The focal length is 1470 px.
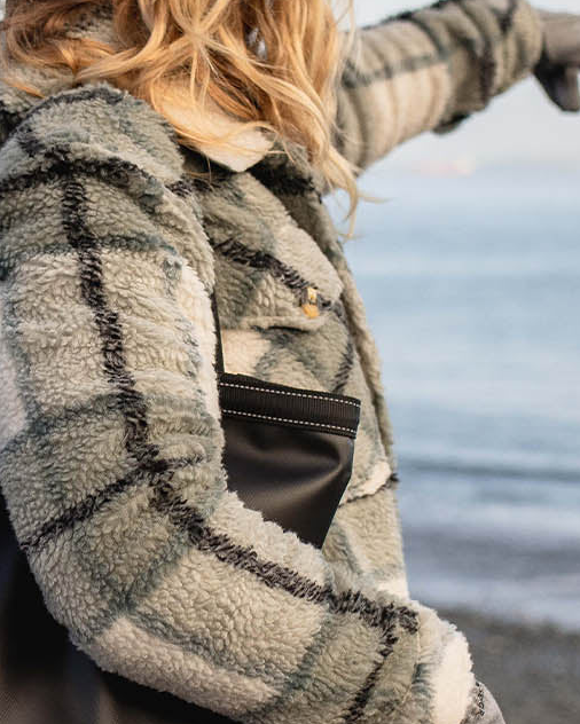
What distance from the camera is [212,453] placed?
4.12 feet

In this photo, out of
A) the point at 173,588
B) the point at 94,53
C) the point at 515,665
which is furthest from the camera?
the point at 515,665

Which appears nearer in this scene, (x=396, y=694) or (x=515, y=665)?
(x=396, y=694)

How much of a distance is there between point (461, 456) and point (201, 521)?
13063 mm

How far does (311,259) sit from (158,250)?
26cm

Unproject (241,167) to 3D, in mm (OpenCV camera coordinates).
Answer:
(-49, -195, 1473)

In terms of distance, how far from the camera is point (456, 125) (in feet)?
7.66

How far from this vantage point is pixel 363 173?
2.11 metres

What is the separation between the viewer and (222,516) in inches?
49.0

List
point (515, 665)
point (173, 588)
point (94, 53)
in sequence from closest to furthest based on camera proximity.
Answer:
point (173, 588), point (94, 53), point (515, 665)

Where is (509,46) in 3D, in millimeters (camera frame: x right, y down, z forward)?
(328, -475, 2234)

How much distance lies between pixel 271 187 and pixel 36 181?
0.33 m

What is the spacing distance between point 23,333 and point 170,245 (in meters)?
0.16

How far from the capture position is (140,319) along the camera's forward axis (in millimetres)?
1258

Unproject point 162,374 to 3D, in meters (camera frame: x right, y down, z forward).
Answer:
(-0.11, 0.01, 1.24)

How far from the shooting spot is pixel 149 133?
1379 mm

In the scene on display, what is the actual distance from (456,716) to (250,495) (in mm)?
278

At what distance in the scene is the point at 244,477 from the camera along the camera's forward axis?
132 cm

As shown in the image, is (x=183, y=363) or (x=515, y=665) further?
(x=515, y=665)

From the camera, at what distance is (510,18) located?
223 centimetres

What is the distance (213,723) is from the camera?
4.31 feet

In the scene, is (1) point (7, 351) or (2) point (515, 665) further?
(2) point (515, 665)

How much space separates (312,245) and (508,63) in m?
0.83
